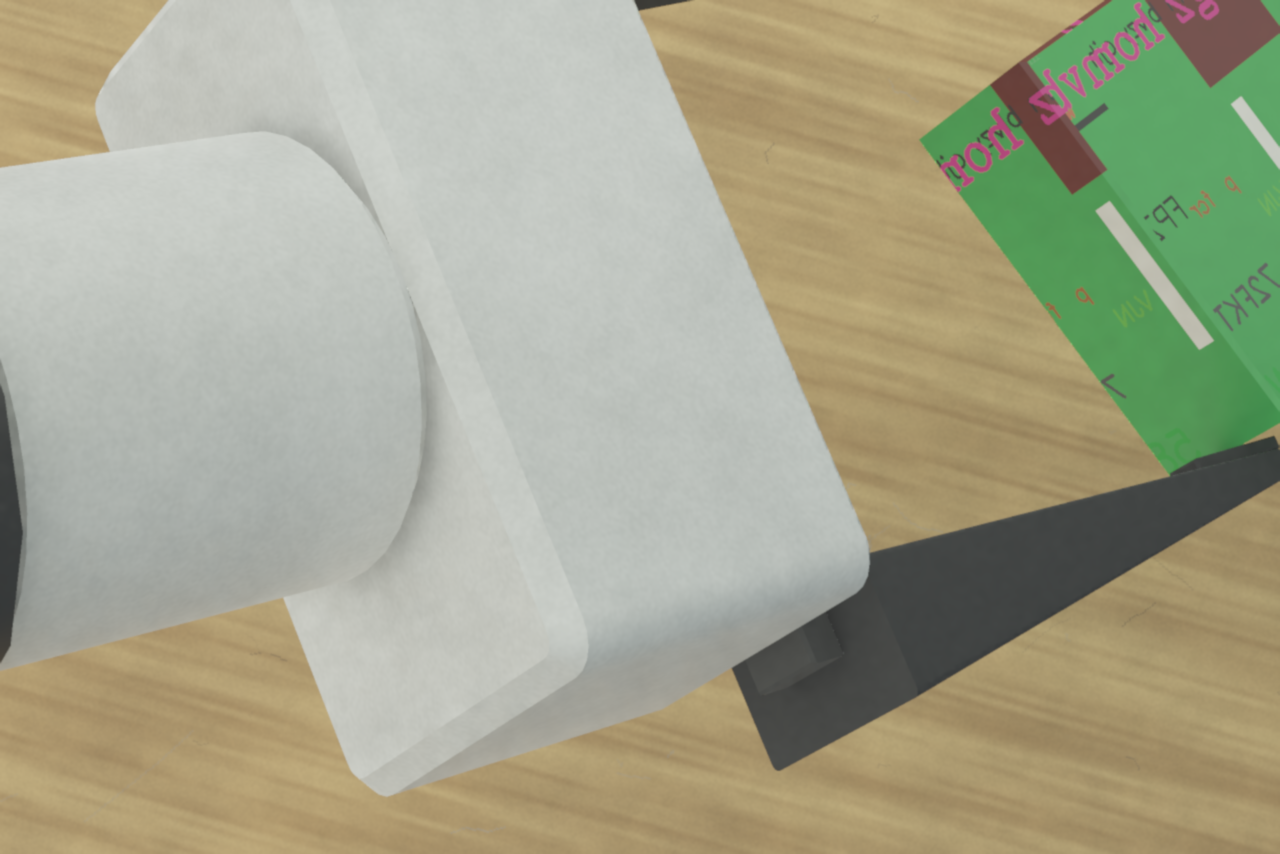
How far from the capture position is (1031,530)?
1.402 feet

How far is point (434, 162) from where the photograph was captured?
0.372 metres

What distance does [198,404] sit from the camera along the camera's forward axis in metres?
0.343

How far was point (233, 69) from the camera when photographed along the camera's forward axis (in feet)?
1.272

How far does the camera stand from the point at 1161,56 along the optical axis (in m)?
0.483

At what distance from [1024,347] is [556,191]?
0.860 feet

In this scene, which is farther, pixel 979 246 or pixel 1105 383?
pixel 979 246

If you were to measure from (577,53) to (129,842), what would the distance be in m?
0.273

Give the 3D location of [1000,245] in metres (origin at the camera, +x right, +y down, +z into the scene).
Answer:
(0.058, -0.029, 0.485)

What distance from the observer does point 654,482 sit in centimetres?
37.1

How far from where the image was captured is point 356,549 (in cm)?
37.0

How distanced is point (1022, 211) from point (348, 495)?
0.517ft

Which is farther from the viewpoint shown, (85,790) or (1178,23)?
(85,790)

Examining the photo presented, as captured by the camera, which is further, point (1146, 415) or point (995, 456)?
point (995, 456)

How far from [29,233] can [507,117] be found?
69mm

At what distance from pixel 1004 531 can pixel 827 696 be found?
3.6 cm

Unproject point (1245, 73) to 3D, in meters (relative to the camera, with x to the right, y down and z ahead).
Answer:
(0.100, -0.058, 0.493)

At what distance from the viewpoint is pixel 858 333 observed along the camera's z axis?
627 millimetres

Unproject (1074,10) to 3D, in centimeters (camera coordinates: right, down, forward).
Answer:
(9.3, -8.9, 63.9)

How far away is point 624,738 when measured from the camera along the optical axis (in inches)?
24.14
